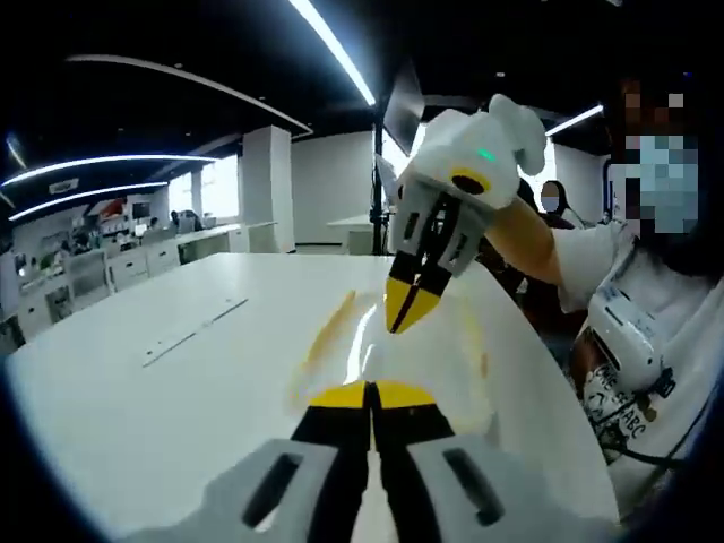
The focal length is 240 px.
1. need distance the spot at pixel (274, 416) to the thin strip at pixel (182, 343)
About 239 millimetres apart.
2. need distance the spot at pixel (178, 316) to the box at pixel (373, 345)
About 417 millimetres apart.
3. need distance the spot at pixel (216, 167) to the spot at pixel (226, 92)
About 3043 millimetres apart.
4. need distance the spot at pixel (352, 163) to the spot at pixel (250, 178)
About 2062 millimetres apart.
5. For the spot at pixel (226, 92) and the box at pixel (373, 345), whose distance to the camera is larger?
The more distant is the spot at pixel (226, 92).
